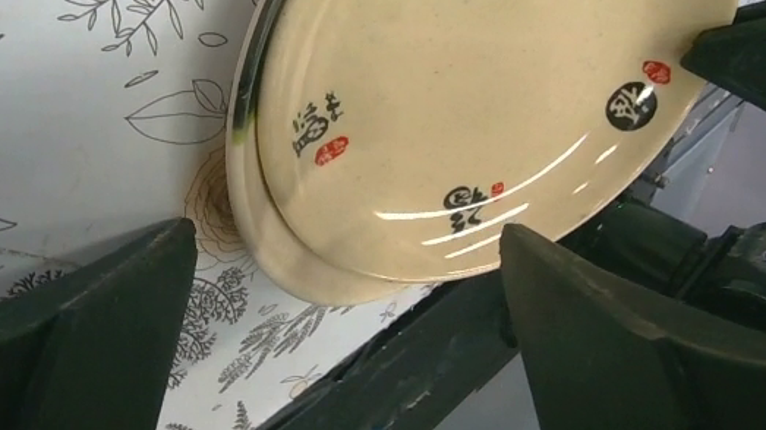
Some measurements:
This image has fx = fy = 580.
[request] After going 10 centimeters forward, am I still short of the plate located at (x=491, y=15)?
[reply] Nope.
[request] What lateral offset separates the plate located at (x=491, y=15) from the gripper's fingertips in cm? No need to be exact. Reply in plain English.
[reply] 4 centimeters right or so.
